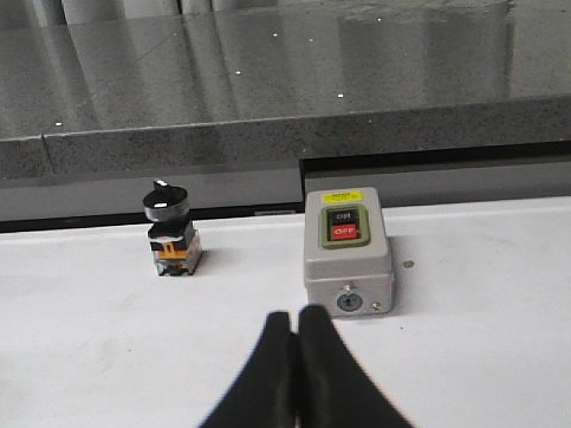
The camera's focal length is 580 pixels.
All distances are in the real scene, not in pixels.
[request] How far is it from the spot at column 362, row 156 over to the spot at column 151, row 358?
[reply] Approximately 0.252m
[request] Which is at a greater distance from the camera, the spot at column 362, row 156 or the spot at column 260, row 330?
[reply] The spot at column 362, row 156
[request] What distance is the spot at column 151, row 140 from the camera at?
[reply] Approximately 0.504m
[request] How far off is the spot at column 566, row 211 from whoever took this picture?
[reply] Approximately 0.486m
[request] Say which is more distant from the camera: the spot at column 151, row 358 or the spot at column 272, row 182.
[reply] The spot at column 272, row 182
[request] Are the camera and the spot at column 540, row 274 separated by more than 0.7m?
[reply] Nope
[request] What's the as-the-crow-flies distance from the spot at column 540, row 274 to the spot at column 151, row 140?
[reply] Approximately 0.328m
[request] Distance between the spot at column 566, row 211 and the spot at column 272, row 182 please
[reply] Approximately 0.252m
